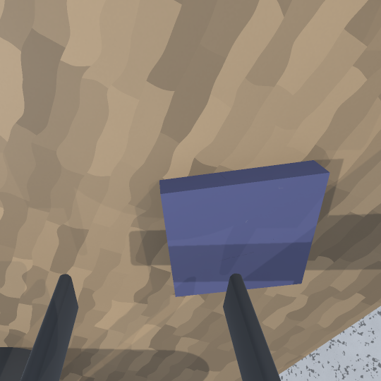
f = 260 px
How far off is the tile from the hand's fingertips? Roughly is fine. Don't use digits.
forty-one millimetres
